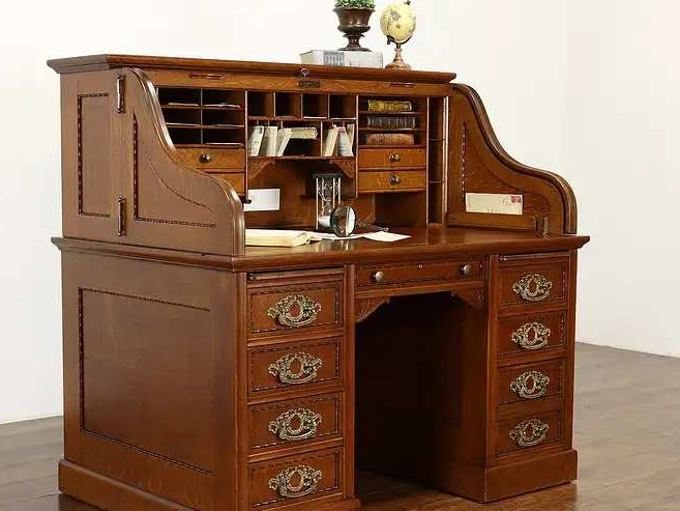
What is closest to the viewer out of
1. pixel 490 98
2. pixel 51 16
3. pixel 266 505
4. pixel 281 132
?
pixel 266 505

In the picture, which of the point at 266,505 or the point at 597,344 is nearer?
the point at 266,505

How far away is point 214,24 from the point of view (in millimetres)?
4807

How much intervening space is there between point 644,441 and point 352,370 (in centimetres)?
158

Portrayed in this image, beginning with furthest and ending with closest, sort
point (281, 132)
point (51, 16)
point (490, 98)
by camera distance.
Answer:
1. point (490, 98)
2. point (51, 16)
3. point (281, 132)

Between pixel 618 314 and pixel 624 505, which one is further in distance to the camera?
pixel 618 314

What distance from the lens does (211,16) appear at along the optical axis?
480 centimetres

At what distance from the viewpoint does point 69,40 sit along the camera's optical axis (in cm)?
444

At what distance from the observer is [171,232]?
10.1ft

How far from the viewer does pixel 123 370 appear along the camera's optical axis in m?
3.32

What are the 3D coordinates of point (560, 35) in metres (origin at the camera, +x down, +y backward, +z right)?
(-1.19, -6.34, 1.20)

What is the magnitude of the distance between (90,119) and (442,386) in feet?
4.45

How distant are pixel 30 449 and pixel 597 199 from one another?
11.5ft

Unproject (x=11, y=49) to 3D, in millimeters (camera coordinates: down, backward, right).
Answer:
(-771, -4293, -1228)

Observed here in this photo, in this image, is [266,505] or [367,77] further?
[367,77]

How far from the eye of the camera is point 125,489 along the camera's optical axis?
3.29 m

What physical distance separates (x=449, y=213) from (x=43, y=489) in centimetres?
165

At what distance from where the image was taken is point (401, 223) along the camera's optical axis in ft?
13.5

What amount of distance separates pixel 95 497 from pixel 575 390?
2.50 m

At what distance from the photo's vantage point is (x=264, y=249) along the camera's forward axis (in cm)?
308

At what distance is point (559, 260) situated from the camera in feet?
12.0

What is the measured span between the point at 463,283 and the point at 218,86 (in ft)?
3.04

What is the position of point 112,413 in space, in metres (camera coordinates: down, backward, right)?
(0.46, -3.38, -0.67)
